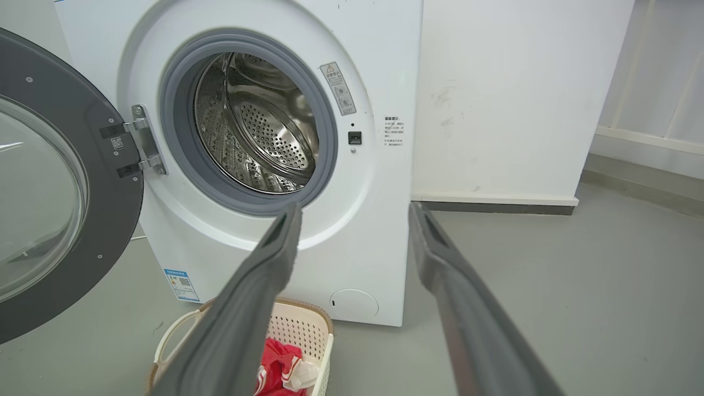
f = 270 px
Please report the distance between the lens and the white wall at (522, 99). Give it in meters.
=> About 0.911 m.
Pixel (51, 83) or pixel (150, 108), farther from camera?
=> Probably pixel (150, 108).
